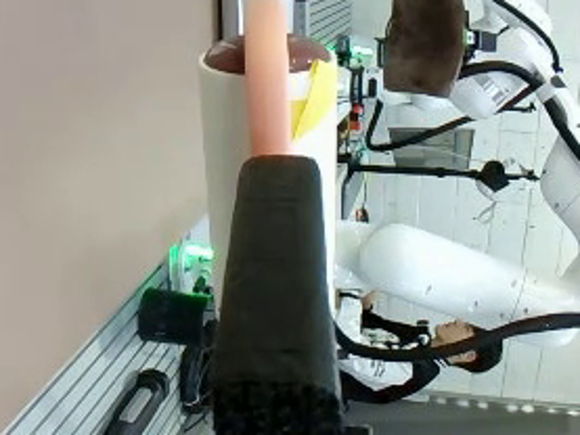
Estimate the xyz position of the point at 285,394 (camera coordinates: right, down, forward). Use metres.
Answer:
(0.000, 0.025, 0.106)

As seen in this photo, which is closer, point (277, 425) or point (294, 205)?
point (277, 425)

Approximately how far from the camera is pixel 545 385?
4.227m

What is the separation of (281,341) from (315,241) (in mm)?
32

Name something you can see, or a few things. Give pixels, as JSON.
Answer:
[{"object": "white cylindrical container", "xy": [222, 147]}]

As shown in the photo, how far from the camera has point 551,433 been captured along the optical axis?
4132 millimetres

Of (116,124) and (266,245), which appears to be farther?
(116,124)

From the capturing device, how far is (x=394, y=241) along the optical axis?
43.49 inches

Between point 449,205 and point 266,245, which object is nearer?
point 266,245

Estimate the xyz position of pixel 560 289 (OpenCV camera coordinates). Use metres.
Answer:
(0.401, 0.104, 1.074)

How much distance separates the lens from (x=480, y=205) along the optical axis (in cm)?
378.5

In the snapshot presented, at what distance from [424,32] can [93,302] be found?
577 mm

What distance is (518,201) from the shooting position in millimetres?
3723

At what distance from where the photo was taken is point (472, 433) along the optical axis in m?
4.160

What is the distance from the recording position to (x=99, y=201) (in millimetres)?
593

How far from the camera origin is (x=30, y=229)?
0.493 meters

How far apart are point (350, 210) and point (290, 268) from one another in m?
2.678

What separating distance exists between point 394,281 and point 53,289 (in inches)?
25.58
